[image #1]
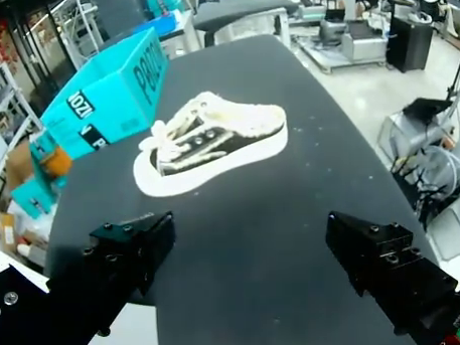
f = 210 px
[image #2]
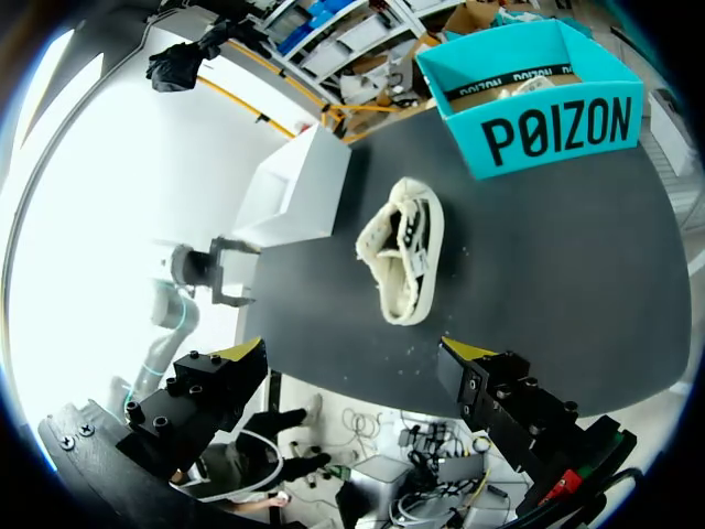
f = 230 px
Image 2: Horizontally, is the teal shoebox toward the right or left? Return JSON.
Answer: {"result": "right"}
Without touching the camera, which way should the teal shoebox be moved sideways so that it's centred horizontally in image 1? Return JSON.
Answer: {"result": "right"}
